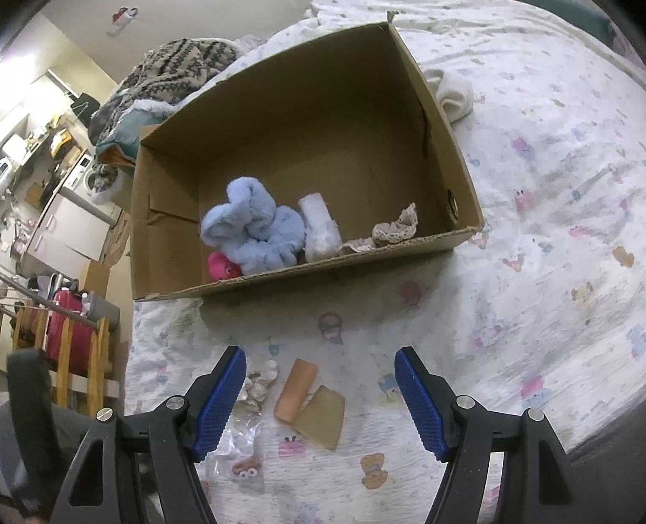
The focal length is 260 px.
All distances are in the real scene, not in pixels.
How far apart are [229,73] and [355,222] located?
2.609 feet

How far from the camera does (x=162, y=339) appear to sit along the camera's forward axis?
26.9cm

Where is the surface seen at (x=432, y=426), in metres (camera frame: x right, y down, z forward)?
(0.035, 0.052, 0.065)

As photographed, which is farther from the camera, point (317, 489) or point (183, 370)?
point (183, 370)

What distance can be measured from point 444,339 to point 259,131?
281mm

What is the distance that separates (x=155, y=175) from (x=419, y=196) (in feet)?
0.93

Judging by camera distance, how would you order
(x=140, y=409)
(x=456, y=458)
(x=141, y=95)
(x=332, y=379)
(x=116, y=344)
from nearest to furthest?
(x=456, y=458) < (x=332, y=379) < (x=140, y=409) < (x=141, y=95) < (x=116, y=344)

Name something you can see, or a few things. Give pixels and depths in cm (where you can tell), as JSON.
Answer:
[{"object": "cream-white folded cloth", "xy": [451, 94], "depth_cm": 21.7}, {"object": "small pink plush toy", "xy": [224, 266], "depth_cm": 24.1}, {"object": "open brown cardboard box", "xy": [282, 96], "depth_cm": 22.1}, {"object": "clear plastic bag", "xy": [235, 443]}, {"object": "white fuzzy roll", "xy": [320, 227], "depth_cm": 22.4}, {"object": "orange-tan rolled cloth", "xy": [294, 390], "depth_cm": 18.4}]

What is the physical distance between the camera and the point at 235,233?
0.21 meters

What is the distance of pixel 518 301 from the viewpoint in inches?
5.75

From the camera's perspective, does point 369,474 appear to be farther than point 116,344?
No

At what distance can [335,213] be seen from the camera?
243 millimetres

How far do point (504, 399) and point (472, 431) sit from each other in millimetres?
108

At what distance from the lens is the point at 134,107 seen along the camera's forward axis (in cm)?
45.8

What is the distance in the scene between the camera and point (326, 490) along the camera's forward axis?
132mm

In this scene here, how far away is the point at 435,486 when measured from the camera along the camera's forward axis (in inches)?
4.10

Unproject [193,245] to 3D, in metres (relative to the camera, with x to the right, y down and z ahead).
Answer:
(-0.158, -0.023, 0.292)

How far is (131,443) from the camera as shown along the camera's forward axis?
52 mm
